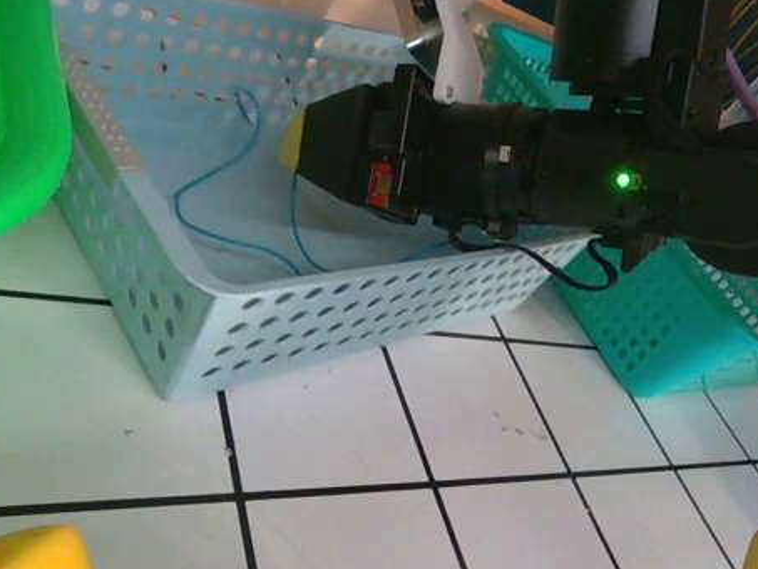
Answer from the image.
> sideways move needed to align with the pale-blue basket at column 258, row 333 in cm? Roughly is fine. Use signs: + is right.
-6
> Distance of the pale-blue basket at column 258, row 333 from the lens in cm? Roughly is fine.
27
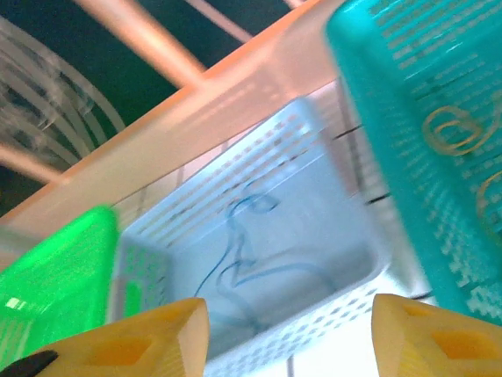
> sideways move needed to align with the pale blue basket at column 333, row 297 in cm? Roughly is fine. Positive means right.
3
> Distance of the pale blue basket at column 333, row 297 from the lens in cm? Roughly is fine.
23
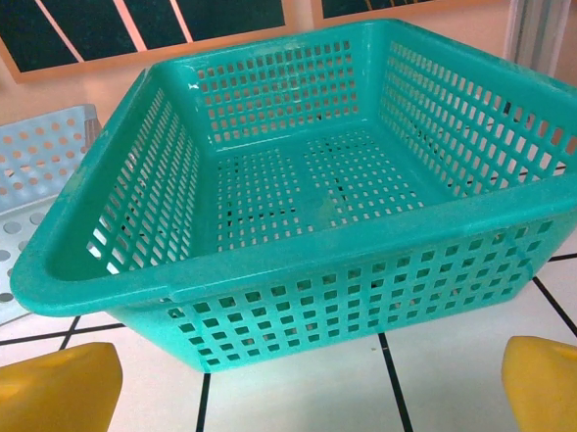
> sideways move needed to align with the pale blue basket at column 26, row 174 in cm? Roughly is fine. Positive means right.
-29
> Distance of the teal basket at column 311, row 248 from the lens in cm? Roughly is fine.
13
